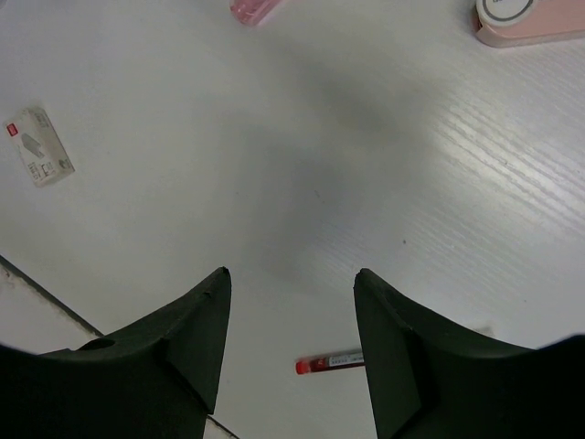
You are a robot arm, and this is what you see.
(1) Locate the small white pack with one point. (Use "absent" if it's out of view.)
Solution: (38,146)
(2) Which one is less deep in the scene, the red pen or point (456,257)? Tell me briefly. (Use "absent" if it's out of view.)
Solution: Of the red pen and point (456,257), the camera is closer to point (456,257).
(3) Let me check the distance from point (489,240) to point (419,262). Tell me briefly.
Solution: As the crow flies, point (489,240) to point (419,262) is 4.3 centimeters.
